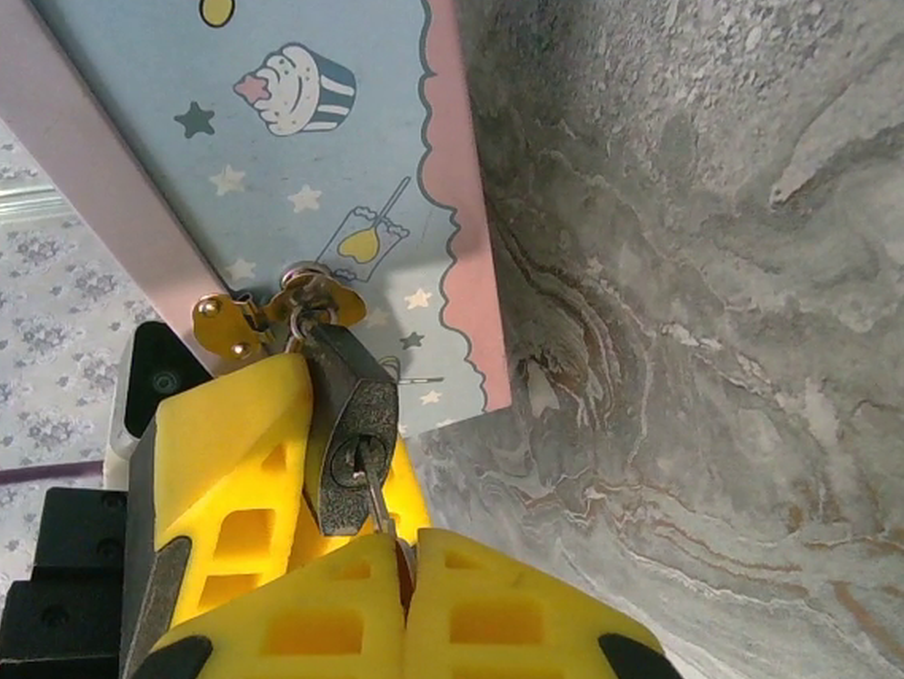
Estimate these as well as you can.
Q: Using the wrist camera's axes, express the position of the small black padlock at 351,419 relative to the pastel blue cartoon tin at 286,110 as left/right, up/down and forward/back distances.
A: Right 1.1 centimeters, down 5.5 centimeters, forward 0.2 centimeters.
Q: With the gripper fingers opening to 3 centimeters, is the pastel blue cartoon tin at 286,110 narrow enough to fit between them? (Y/N)
A: Y.
